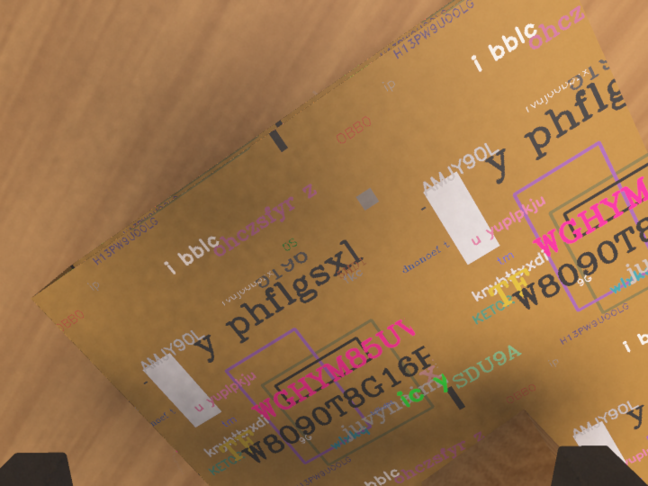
How far into the scene is the book near (393, 266), counting from the camera in mm? Roughly is fine.
Answer:
128
does the camera sit more than 300 mm from the spot at pixel (258, 257)
Yes or no?
Answer:
No
How far off is the spot at pixel (559, 121) from whoever took this picture in mm? Roughly is fine.
Answer:
118
